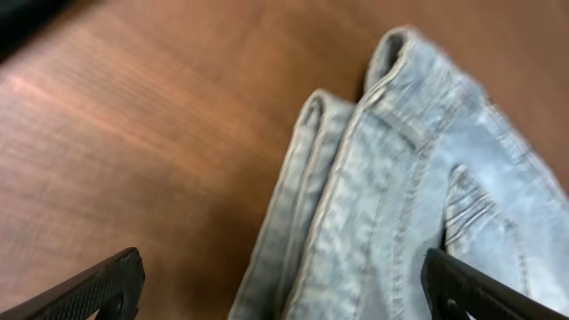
### The spot at (x=246, y=252) closer than the spot at (x=308, y=57)? (yes/no)
yes

### Please tell me the depth of the spot at (x=177, y=229) as seen from the camera. [m]
0.128 m

### Estimate the distance that separates the spot at (x=96, y=219) and the spot at (x=177, y=229). [m]
0.031 m

### Let me check the distance from the spot at (x=240, y=70) to the spot at (x=246, y=252). [m]
0.091 m

### Relative to the camera, is the spot at (x=274, y=144) farther off than the spot at (x=96, y=219)? (yes/no)
yes

### From where this photo was taken, how far away is the spot at (x=240, y=70) (m)?
0.144 m

